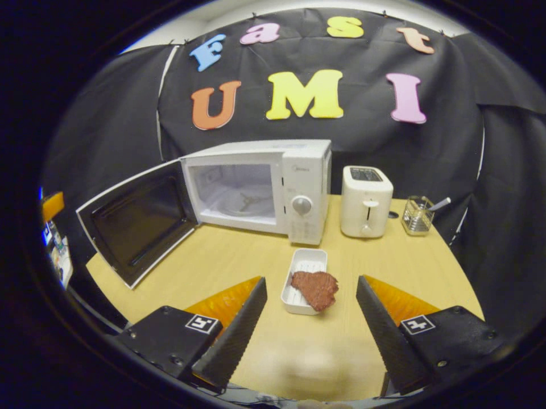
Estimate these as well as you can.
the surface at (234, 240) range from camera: 48.9 centimeters
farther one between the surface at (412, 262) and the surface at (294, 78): the surface at (294, 78)
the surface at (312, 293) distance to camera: 24.7 centimeters
